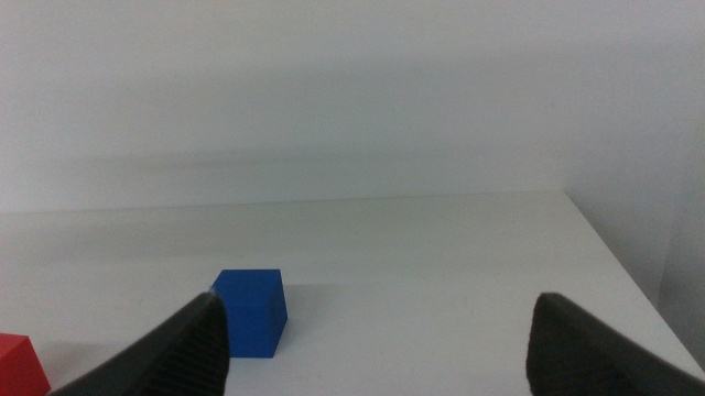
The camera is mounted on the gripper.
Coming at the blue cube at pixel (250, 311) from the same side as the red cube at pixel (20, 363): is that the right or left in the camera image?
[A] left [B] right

A

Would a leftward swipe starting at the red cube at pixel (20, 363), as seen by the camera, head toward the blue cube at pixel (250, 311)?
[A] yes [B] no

B

